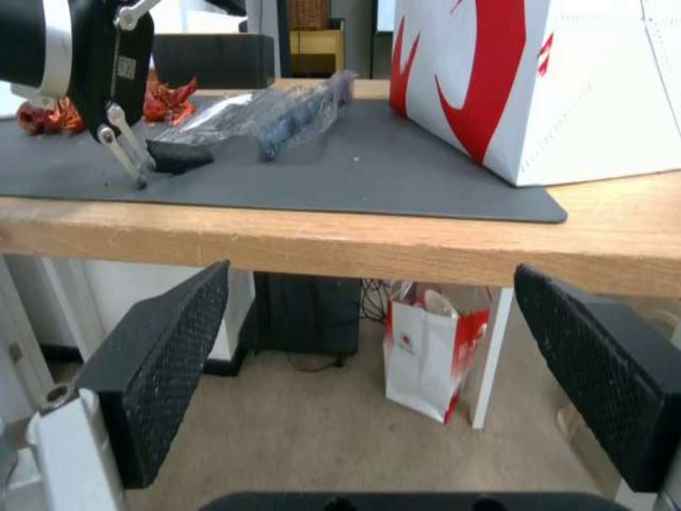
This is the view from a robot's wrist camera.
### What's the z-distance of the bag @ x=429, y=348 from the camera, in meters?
roughly 1.030 m

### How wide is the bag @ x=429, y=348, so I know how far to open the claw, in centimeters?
roughly 26.6 cm

